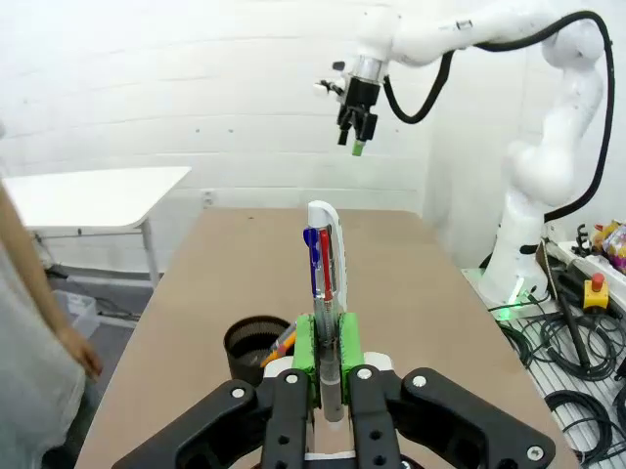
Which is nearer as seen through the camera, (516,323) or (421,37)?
(421,37)

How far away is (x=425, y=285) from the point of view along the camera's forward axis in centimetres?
64.0

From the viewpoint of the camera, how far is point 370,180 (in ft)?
6.167

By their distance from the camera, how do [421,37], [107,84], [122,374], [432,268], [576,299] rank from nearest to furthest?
1. [122,374]
2. [421,37]
3. [432,268]
4. [576,299]
5. [107,84]

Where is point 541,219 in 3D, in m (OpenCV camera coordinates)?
(0.536, -0.046, 0.709)

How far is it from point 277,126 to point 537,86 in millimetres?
1474

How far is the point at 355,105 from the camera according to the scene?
72.4 cm

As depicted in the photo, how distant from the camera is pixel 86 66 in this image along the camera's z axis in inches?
59.36

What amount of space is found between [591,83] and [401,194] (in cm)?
139.3

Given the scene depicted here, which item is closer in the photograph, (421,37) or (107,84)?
(421,37)

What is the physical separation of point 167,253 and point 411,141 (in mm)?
1559

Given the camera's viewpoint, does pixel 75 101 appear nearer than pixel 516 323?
No

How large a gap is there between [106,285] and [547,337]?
2.383 metres

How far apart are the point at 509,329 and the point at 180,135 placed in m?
1.712

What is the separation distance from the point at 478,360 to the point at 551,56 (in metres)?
0.666

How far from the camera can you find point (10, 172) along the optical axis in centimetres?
171.9

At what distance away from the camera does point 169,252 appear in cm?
204.9

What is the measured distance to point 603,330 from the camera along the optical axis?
0.663m

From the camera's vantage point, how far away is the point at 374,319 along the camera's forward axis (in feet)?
1.793

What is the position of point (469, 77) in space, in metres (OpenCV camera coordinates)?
(0.821, -0.839, 1.586)

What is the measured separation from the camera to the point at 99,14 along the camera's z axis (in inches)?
54.46

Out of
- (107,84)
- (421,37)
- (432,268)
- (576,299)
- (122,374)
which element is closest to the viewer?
(122,374)

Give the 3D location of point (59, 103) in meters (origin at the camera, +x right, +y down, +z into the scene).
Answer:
(-1.469, -0.789, 1.575)
